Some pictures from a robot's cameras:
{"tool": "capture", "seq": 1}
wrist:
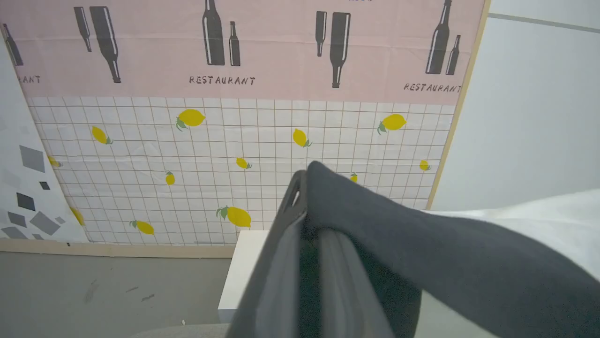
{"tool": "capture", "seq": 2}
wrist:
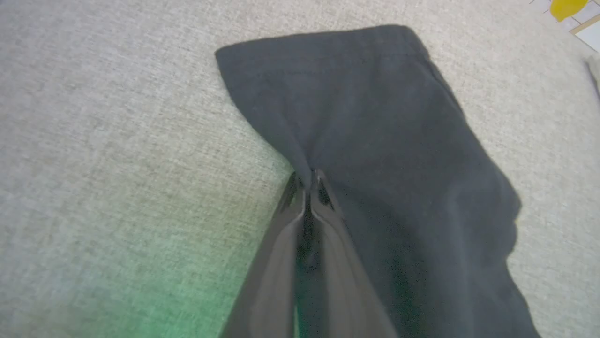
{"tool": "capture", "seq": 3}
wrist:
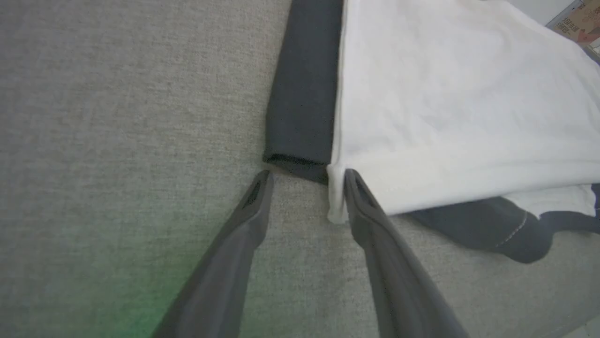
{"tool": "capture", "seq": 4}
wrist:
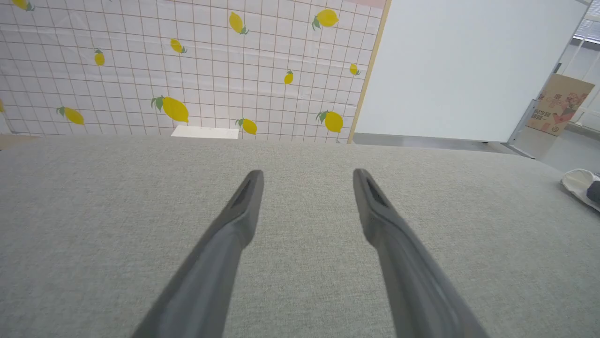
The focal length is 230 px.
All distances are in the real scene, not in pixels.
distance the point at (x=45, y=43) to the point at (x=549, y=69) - 215 cm
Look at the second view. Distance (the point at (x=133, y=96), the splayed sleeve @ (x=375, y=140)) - 12 cm
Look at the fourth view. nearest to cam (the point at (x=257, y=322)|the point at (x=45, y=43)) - The point at (x=257, y=322)
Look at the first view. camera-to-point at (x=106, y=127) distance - 65 cm
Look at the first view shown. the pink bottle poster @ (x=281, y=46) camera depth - 59 cm
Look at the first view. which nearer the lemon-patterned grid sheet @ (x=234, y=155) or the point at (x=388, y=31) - The point at (x=388, y=31)
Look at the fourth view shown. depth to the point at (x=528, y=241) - 25 cm
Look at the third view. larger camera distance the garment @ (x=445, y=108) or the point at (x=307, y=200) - The garment @ (x=445, y=108)
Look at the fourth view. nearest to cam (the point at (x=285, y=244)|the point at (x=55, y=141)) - The point at (x=285, y=244)
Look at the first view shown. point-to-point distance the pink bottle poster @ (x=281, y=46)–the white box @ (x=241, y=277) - 65 cm
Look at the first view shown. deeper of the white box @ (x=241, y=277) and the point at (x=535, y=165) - The point at (x=535, y=165)
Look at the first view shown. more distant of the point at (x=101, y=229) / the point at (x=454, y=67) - The point at (x=101, y=229)
